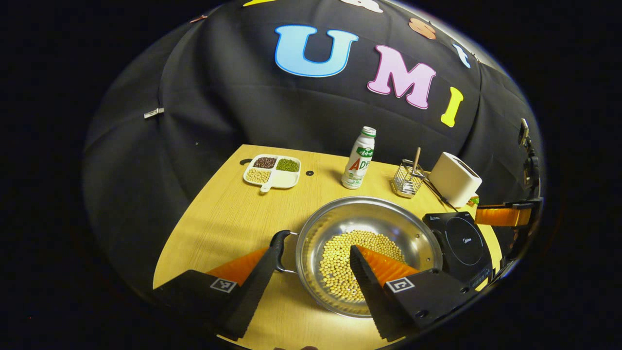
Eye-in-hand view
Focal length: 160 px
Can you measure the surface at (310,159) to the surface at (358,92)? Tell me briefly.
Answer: About 37cm, straight-line.
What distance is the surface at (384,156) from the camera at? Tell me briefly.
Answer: Roughly 69cm from the viewpoint.
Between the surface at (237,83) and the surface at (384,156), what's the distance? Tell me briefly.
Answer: Somewhere around 74cm.
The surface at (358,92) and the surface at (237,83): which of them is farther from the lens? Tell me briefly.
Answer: The surface at (358,92) is the more distant one.
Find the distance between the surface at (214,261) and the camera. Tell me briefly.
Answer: 21cm or so.
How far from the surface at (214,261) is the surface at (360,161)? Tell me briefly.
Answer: Approximately 43cm.
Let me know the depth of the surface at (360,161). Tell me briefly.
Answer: 40cm or so.
